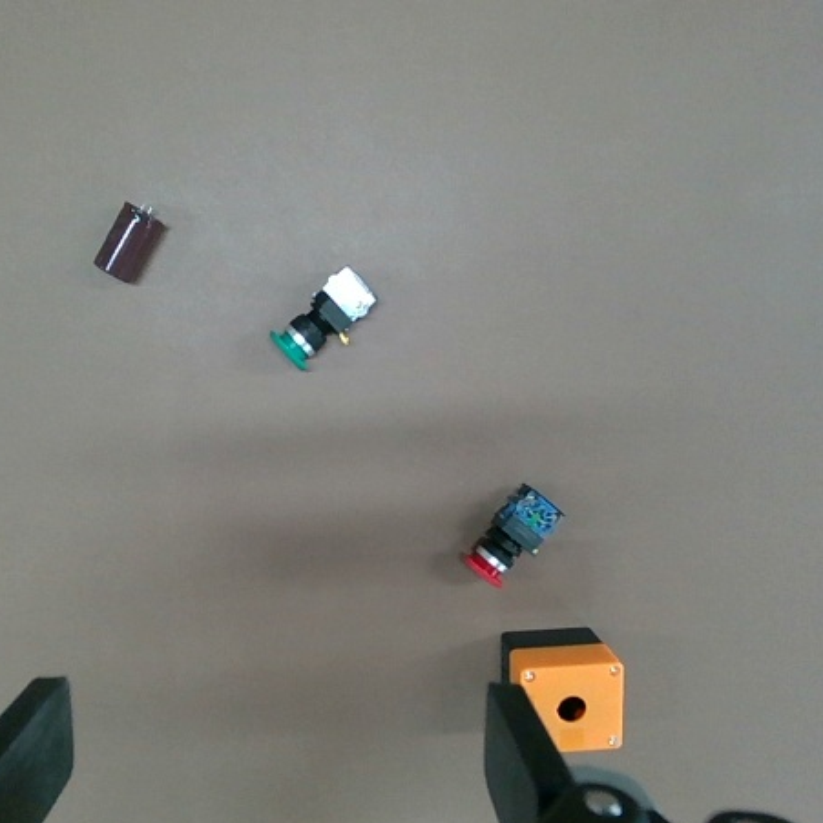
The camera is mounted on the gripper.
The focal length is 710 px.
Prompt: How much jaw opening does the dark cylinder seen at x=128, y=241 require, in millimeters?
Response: 35 mm

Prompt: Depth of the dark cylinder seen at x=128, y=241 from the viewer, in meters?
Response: 0.504 m

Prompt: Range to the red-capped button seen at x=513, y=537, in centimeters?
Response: 53.9 cm

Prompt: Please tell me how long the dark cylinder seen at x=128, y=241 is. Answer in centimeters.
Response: 5.4 cm

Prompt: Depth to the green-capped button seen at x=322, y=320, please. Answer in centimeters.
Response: 51.5 cm

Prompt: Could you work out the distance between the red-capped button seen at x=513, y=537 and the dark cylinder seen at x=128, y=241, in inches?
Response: 14.1 in

